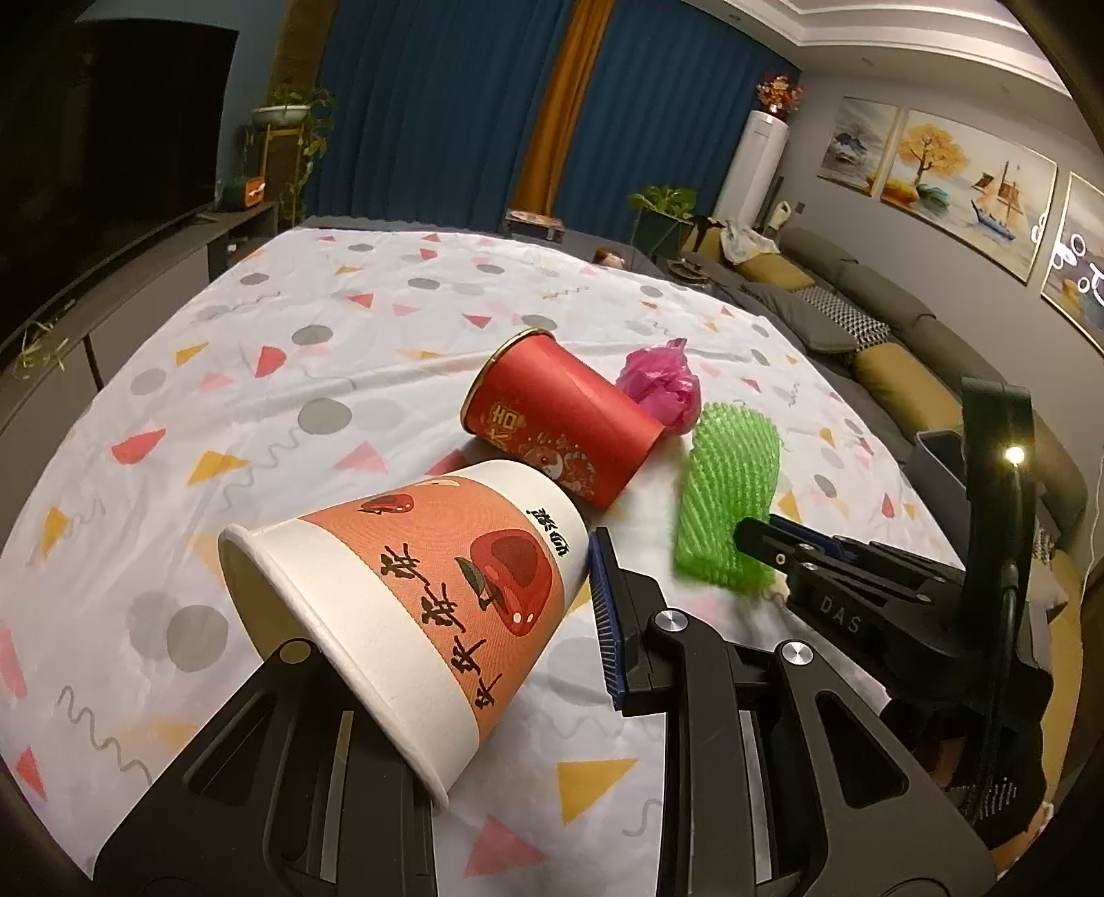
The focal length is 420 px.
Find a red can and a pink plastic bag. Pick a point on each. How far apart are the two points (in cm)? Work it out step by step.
Red can: pixel (535, 400), depth ≈ 19.1 cm
Pink plastic bag: pixel (657, 378), depth ≈ 25.5 cm
Offset across the image ≈ 7.7 cm
Depth offset = 25.5 - 19.1 = 6.4 cm
Distance = sqrt(offset across the image^2 + depth offset^2) = sqrt(7.7^2 + 6.4^2) = 10.0 cm
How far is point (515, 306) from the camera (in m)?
0.382
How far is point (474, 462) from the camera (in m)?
0.218
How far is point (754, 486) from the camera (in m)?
0.215
